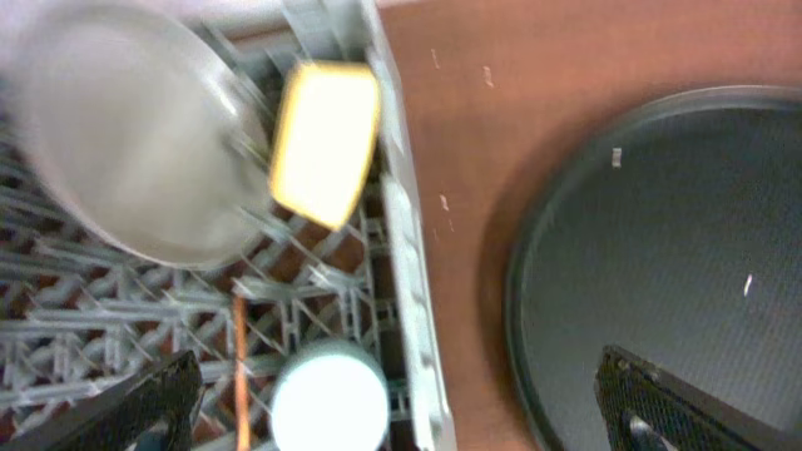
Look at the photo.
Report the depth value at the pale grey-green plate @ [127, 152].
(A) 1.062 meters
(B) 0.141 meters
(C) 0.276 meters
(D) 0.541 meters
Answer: (C) 0.276 meters
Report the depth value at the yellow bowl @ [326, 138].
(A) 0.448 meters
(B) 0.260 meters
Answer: (B) 0.260 meters
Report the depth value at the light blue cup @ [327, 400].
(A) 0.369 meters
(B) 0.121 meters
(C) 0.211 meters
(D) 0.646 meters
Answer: (C) 0.211 meters
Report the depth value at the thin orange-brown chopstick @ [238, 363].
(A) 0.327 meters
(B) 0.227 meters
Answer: (A) 0.327 meters
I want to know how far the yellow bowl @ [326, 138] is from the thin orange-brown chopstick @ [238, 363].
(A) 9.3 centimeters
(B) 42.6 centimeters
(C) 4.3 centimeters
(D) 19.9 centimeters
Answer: (D) 19.9 centimeters
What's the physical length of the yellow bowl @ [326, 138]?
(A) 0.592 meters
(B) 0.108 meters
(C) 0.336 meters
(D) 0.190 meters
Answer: (B) 0.108 meters
